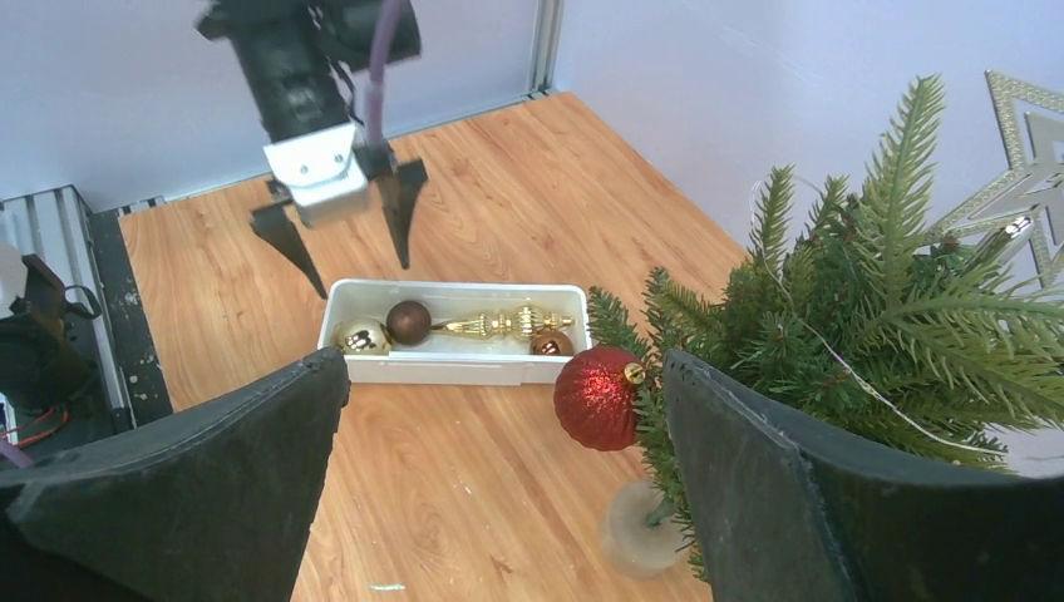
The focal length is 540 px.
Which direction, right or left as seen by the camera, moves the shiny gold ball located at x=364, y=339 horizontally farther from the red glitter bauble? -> Left
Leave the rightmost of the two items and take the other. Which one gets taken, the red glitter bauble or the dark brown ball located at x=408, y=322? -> The dark brown ball
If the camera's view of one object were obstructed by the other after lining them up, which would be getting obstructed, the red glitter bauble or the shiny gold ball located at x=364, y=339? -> The shiny gold ball
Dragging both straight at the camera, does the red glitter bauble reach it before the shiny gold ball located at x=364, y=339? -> Yes
